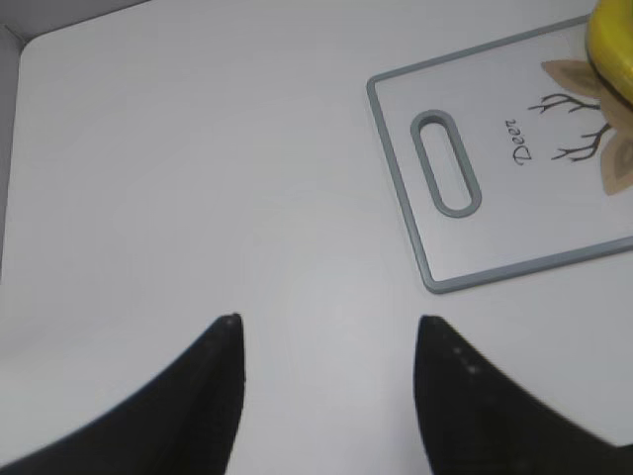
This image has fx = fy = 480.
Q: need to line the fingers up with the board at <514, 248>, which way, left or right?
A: right
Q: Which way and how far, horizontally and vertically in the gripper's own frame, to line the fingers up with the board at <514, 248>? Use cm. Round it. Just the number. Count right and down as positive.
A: (15, 8)
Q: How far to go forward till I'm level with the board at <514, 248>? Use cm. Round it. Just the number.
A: 26
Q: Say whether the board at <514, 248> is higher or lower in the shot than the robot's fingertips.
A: higher
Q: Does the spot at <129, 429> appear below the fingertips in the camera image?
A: yes
